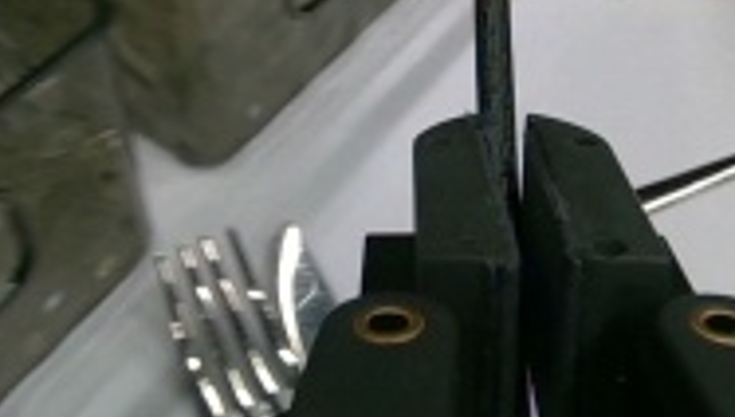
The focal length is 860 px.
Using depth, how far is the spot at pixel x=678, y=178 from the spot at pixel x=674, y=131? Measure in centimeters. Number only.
1.9
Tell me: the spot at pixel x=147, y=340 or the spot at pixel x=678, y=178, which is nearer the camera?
spot at pixel x=147, y=340
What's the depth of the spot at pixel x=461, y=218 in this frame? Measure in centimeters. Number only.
8.2
